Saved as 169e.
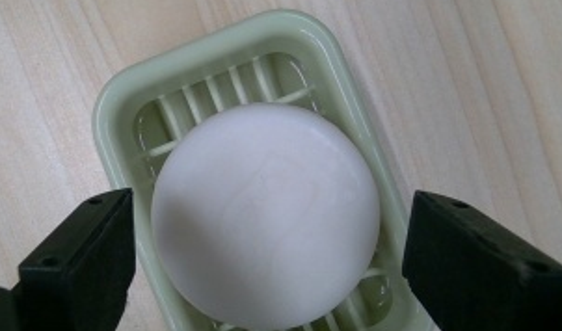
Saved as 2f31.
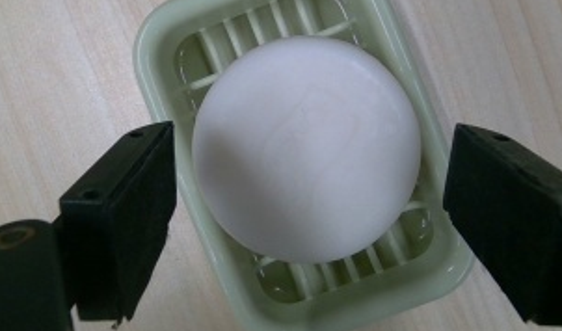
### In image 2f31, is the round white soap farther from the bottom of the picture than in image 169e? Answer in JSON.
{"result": "yes"}

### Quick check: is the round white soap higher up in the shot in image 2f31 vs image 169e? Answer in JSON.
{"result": "yes"}

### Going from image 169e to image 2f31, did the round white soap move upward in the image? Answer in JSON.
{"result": "yes"}

